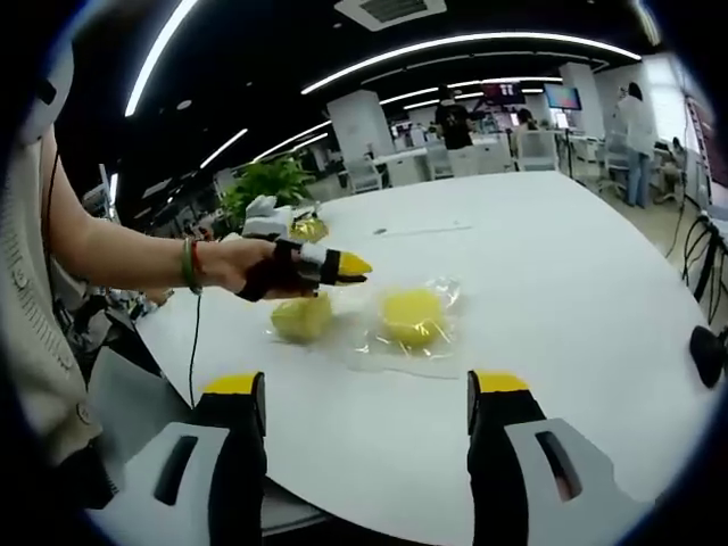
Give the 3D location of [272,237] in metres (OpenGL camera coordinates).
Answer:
(-0.124, 0.043, -0.301)

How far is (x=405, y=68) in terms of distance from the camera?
151.55 inches

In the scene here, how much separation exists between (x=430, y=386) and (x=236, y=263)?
0.268 metres

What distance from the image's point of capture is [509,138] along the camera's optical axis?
2.519m

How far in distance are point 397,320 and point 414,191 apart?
0.823 m

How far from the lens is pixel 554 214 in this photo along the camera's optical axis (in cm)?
44.7

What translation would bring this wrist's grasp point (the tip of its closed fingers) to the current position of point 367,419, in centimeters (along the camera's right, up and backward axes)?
(-0.9, -10.0, -8.7)

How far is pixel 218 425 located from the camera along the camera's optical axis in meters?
0.057

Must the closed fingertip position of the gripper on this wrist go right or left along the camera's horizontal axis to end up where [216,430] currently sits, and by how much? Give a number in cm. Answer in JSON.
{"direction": "left", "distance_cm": 6.0}

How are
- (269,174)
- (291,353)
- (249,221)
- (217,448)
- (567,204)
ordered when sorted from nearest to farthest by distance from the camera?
(217,448) → (249,221) → (291,353) → (567,204) → (269,174)

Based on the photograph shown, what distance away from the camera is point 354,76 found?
3946mm

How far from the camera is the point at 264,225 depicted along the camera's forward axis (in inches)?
11.93

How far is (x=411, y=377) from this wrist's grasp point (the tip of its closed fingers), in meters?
0.141

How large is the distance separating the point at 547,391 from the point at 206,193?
20.531ft

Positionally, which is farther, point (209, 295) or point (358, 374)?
point (209, 295)

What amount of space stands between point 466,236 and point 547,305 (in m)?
0.270

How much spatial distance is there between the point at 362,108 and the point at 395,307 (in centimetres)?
558.7

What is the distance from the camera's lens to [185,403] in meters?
0.277

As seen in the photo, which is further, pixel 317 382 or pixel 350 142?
pixel 350 142

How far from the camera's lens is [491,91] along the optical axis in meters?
2.211

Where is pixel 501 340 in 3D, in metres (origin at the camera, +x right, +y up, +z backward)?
(0.160, -0.084, -0.242)

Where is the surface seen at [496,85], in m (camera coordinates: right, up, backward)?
(1.743, 2.449, -2.132)

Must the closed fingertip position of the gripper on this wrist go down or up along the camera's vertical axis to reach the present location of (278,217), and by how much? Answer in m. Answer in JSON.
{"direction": "up", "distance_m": 0.129}

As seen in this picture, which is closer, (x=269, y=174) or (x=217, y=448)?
(x=217, y=448)

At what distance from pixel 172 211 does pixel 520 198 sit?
6.151 metres

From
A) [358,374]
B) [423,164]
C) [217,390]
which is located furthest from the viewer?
[423,164]

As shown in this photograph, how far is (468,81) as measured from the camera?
13.142 feet
